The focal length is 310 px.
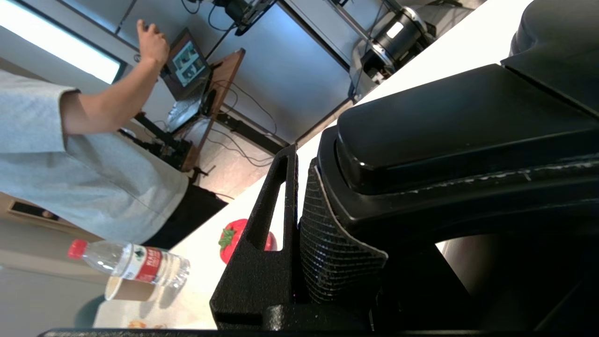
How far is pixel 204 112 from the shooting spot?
115.0 centimetres

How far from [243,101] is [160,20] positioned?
2.021 feet

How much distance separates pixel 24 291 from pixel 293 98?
6.154 ft

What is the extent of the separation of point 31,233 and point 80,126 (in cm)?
184.0

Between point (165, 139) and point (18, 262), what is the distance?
1.498 m

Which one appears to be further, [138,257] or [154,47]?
[154,47]

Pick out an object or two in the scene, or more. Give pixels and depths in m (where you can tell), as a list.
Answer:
- clear bottle [131, 264]
- paper cup [122, 290]: 0.630 m

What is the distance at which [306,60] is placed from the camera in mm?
1658

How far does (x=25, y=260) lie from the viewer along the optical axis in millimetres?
1801

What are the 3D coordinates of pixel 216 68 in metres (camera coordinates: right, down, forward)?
(-0.363, -0.456, 1.295)

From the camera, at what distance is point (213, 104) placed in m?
1.156

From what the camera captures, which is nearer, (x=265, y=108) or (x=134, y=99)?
(x=134, y=99)

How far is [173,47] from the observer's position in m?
1.365

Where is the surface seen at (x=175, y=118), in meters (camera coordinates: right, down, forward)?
(-0.571, -0.256, 1.365)

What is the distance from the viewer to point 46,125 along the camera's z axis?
25.49 inches

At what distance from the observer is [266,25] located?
58.47 inches

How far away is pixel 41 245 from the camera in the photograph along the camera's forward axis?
1.925 metres

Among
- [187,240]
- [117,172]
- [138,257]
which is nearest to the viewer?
[138,257]
